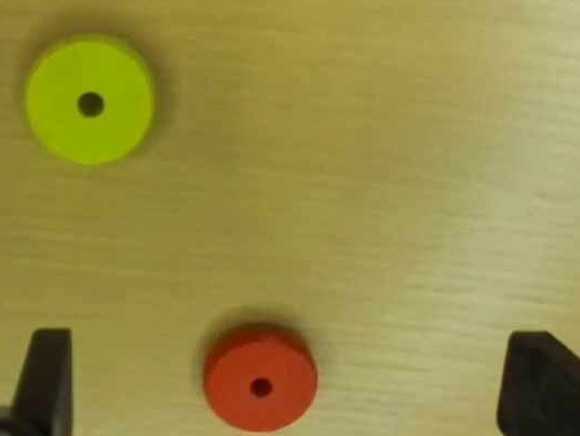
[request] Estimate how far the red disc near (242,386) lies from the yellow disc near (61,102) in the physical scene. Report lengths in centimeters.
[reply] roughly 10.9 centimeters
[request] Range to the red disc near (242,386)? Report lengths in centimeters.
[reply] It's 26.4 centimeters away.
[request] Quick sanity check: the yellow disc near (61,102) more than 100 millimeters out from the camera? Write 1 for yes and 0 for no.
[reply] 1
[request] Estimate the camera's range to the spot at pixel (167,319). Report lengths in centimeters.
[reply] The spot at pixel (167,319) sits about 26.2 centimeters away.
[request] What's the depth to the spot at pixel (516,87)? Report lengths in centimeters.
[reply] Somewhere near 24.7 centimeters.
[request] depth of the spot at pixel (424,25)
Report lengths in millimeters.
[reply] The spot at pixel (424,25) sits about 236 millimeters away.
